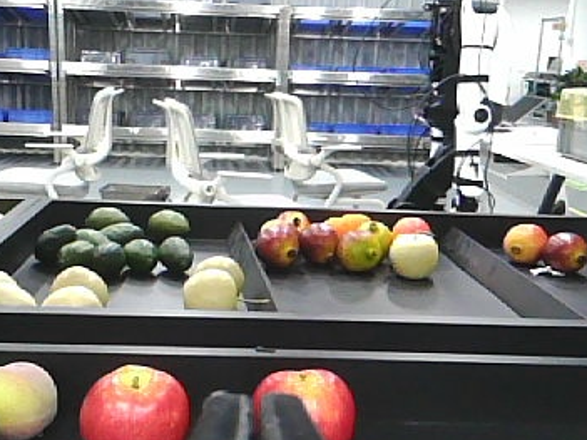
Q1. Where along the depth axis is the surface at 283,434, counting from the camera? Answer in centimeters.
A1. It's 10.1cm away.

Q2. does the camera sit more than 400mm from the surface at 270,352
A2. Yes.

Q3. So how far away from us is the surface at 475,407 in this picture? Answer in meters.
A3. 0.872m or so.

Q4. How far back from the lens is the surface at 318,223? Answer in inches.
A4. Roughly 58.6in.

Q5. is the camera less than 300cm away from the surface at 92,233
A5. Yes.

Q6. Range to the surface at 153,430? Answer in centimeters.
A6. I'd say 70.5cm.

